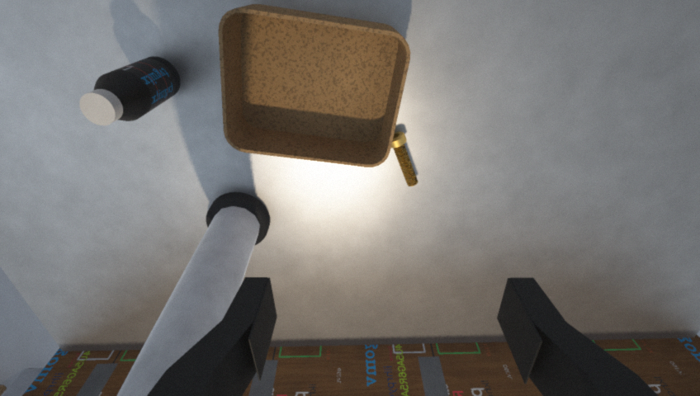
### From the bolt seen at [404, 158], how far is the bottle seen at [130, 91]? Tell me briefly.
Just about 31.0 cm.

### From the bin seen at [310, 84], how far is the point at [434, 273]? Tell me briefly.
Just about 36.7 cm.

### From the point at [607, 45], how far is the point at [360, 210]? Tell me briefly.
Just about 36.3 cm.

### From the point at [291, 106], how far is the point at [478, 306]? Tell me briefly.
Just about 47.9 cm.

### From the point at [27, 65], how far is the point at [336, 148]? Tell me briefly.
Just about 37.4 cm.

